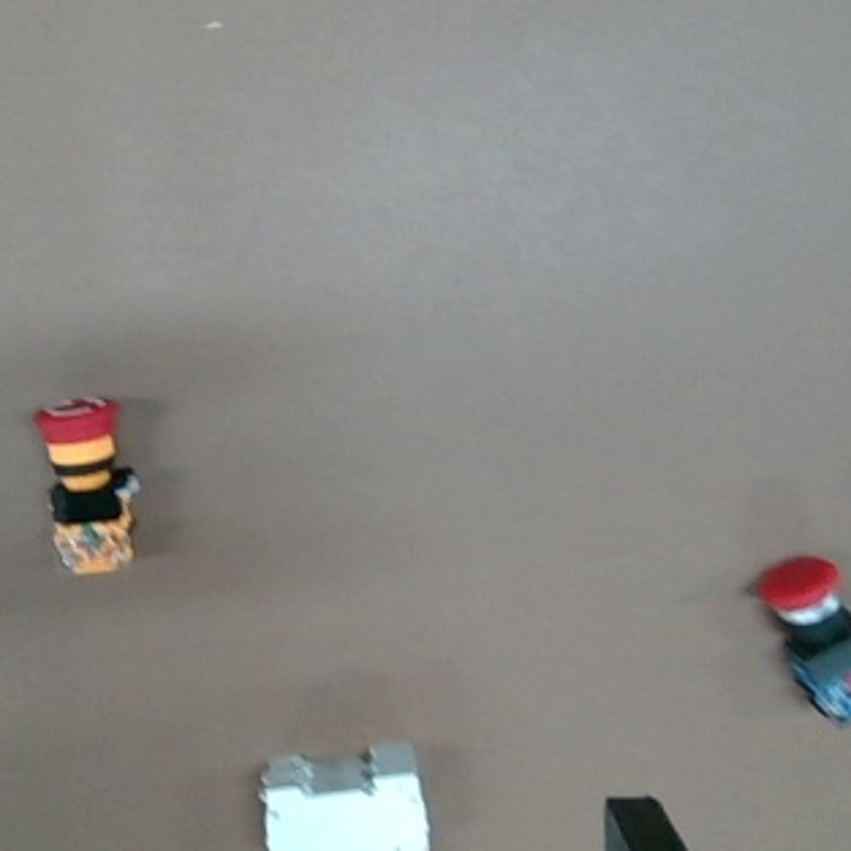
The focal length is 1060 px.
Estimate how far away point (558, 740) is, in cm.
54.4
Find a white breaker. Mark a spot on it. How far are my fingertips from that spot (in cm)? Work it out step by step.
Where the fingertips would meet: at (295, 819), depth ≈ 16.4 cm
White breaker: at (346, 819), depth ≈ 50.8 cm
Forward = object depth - fingertip depth = 50.8 - 16.4 = 34.4 cm
Right of the fingertips ≈ 0.2 cm
Down from the fingertips ≈ 12.5 cm
Distance = sqrt(forward^2 + right^2 + down^2) = sqrt(34.4^2 + 0.2^2 + 12.5^2) = 36.6 cm
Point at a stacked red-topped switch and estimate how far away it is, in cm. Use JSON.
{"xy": [82, 482], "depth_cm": 48.3}
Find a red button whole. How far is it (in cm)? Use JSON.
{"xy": [822, 637], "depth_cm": 50.9}
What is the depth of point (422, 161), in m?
0.490
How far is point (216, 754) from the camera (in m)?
0.537
